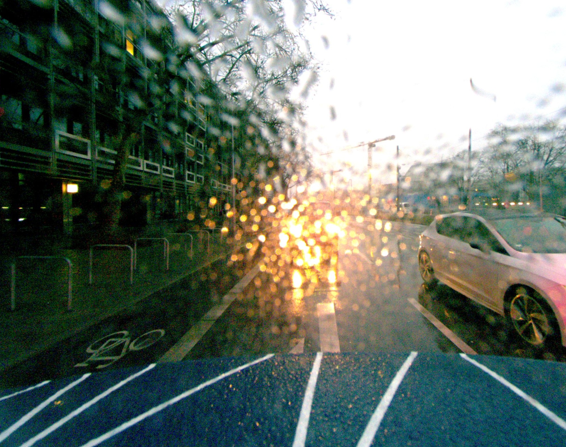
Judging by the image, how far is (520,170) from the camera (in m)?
57.7

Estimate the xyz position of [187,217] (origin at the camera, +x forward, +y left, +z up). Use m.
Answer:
(33.24, 10.36, 0.75)

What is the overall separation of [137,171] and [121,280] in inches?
732

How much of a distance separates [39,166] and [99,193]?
9.99 m

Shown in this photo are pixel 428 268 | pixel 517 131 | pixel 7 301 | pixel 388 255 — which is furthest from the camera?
pixel 517 131

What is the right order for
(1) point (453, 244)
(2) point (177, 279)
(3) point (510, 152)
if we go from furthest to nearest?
(3) point (510, 152)
(2) point (177, 279)
(1) point (453, 244)

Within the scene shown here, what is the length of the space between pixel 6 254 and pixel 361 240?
46.0 ft

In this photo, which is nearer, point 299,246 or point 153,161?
point 299,246

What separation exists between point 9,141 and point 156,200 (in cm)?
1246

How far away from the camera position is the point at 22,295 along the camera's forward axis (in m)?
6.50

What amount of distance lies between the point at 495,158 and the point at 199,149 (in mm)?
55761

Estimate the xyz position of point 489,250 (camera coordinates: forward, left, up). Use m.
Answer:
(4.90, -4.02, -0.54)

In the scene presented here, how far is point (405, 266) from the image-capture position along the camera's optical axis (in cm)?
734

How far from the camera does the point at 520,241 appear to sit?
4054 mm

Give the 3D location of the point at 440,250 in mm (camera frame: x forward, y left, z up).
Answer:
(4585, -2798, -474)

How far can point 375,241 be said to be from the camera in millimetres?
13279

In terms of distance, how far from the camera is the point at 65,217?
17.9 meters

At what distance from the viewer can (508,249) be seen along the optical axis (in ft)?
13.7

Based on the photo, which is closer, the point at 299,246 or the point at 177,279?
the point at 177,279

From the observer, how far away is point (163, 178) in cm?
2564

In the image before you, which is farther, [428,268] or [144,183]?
[144,183]

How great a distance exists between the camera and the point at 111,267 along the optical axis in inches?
358

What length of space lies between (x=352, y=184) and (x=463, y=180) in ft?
93.8
